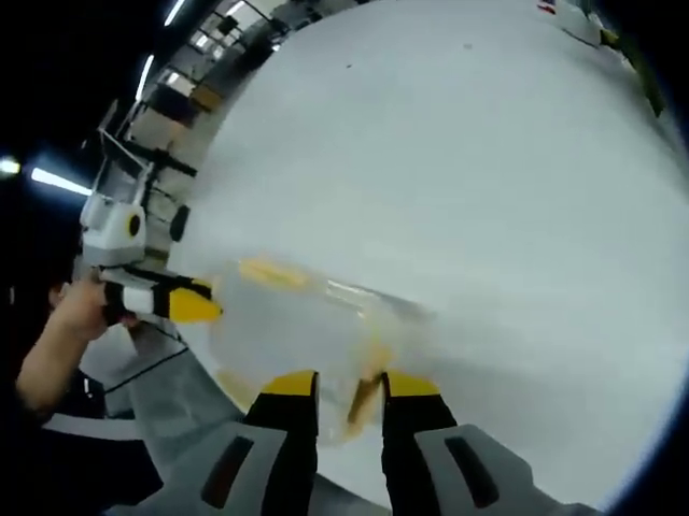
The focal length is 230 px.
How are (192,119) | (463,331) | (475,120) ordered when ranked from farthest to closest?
(192,119) → (475,120) → (463,331)

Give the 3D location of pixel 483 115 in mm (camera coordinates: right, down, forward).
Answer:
(145, -159, 172)

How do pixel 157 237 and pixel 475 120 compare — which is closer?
pixel 475 120

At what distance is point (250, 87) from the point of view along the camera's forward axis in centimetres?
54.4

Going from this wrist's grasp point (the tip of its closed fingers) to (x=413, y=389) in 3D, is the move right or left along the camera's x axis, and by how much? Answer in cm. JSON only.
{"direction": "right", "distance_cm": 1.7}

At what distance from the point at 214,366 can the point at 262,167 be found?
1.124ft

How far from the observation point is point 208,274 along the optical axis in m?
0.358

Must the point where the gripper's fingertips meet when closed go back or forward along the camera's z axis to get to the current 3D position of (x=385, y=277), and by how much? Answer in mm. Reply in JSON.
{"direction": "forward", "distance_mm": 69}

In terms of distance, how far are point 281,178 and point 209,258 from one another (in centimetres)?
20.6

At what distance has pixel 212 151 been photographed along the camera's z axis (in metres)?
0.518

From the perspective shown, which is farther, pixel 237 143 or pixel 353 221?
pixel 237 143

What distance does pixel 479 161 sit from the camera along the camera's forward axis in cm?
17.0

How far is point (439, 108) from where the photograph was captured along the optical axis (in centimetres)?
19.9

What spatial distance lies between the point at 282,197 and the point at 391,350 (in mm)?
232

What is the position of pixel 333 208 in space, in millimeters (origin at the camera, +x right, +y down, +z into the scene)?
(-16, -61, 241)

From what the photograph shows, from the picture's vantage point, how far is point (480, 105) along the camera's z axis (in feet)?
0.572

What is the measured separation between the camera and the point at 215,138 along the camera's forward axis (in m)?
0.545

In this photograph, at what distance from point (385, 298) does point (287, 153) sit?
260 millimetres

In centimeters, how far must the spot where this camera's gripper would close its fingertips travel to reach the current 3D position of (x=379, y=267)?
9.3

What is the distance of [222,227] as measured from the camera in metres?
0.362

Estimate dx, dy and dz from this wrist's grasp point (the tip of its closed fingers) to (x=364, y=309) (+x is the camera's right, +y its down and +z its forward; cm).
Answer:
(0.3, -1.6, 7.1)

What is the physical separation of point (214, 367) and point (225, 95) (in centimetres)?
455.0

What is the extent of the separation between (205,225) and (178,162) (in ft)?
1.727

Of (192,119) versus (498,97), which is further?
(192,119)

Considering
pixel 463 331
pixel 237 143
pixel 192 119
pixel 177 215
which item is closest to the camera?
pixel 463 331

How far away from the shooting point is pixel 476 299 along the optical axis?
155 millimetres

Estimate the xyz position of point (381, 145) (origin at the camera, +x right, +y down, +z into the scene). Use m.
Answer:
(0.038, -0.132, 0.227)
